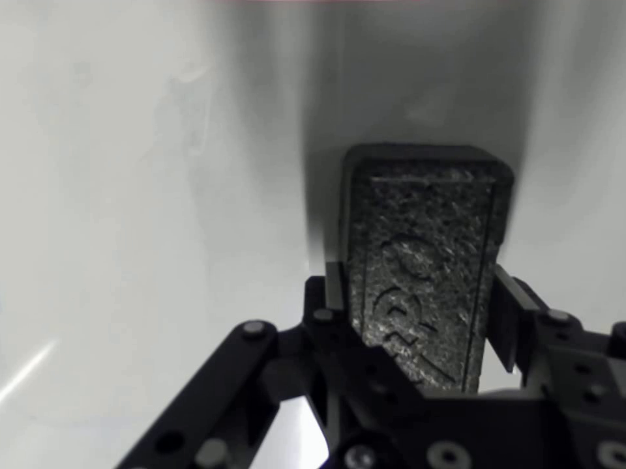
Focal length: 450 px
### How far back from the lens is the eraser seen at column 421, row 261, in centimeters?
Roughly 13.9 cm.

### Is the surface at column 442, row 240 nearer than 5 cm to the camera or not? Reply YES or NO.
NO.

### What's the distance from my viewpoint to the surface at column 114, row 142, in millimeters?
Roughly 152 mm.

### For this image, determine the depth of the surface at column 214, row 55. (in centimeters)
Roughly 14.2 cm.

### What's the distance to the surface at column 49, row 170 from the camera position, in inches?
Roughly 6.1 in.

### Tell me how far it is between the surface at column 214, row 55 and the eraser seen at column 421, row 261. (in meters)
Roughly 0.092 m.

